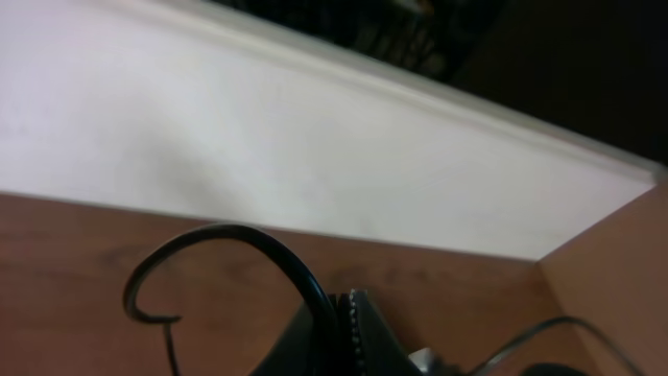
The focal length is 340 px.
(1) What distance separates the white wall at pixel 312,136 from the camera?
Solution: 21.2 in
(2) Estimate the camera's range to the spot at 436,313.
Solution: 28.9 in
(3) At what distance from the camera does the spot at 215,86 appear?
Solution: 17.7 in
